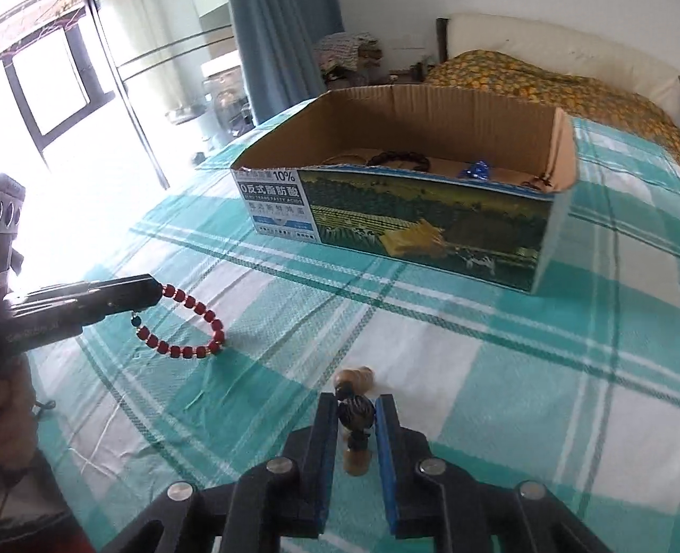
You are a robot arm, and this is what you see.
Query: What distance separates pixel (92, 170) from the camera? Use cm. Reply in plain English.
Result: Pixel (92, 170) has a depth from the camera of 224.9 centimetres.
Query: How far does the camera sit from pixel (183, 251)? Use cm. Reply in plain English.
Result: From the viewpoint of this photo, pixel (183, 251) is 35.5 centimetres away.
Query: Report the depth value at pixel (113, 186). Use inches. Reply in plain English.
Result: In camera coordinates, pixel (113, 186) has a depth of 97.0 inches.
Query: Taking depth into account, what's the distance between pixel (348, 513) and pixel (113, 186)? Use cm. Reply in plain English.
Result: The distance from pixel (348, 513) to pixel (113, 186) is 331.7 centimetres.
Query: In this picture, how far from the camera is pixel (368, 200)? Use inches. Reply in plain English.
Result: In this image, the depth of pixel (368, 200) is roughly 9.2 inches.
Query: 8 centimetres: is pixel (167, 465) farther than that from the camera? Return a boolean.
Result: true
